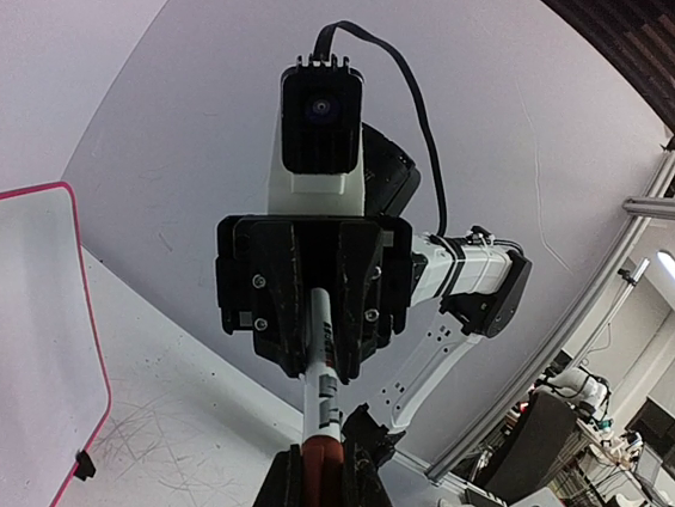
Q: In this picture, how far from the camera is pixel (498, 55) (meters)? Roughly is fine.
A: 0.66 meters.
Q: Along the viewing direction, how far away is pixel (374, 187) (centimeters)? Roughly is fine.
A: 27 centimeters.
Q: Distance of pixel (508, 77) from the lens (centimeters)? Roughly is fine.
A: 67 centimeters.
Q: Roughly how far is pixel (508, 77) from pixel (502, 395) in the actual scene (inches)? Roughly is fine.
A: 24 inches.
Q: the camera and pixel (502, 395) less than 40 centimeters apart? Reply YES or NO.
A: NO.
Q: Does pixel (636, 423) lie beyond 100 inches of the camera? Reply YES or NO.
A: YES.
